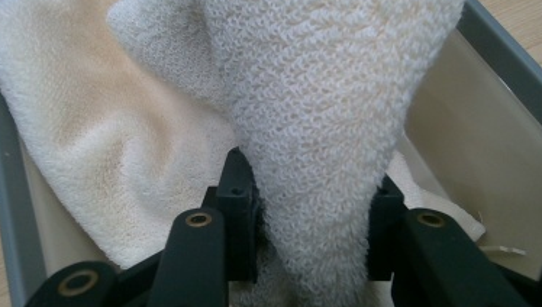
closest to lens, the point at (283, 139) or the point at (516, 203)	The point at (283, 139)
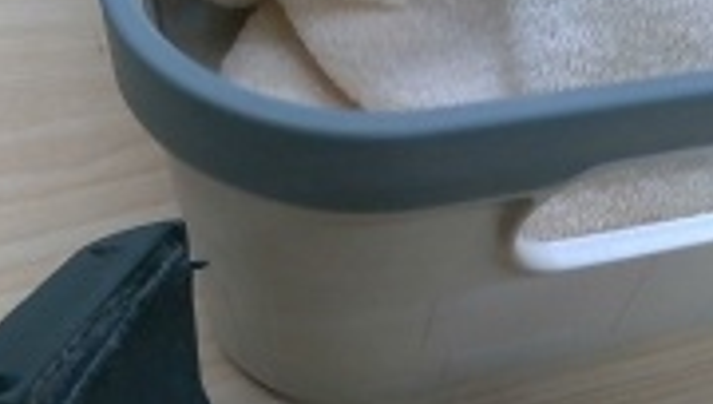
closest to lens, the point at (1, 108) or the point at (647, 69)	The point at (647, 69)
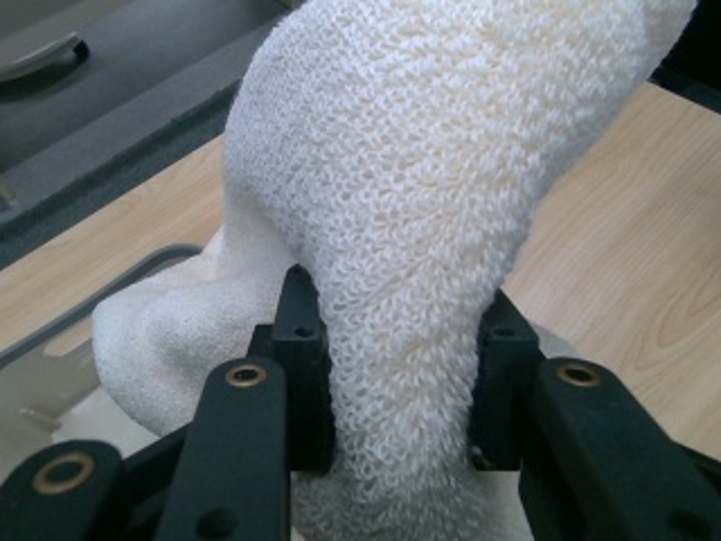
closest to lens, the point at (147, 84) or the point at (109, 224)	The point at (109, 224)
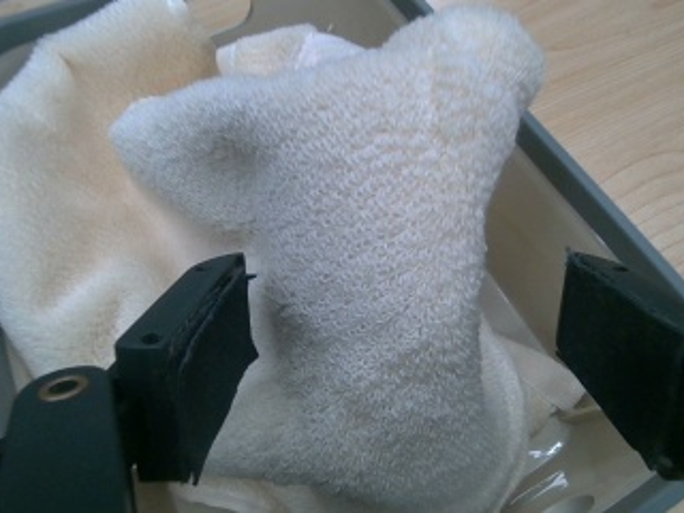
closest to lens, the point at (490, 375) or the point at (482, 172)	The point at (482, 172)
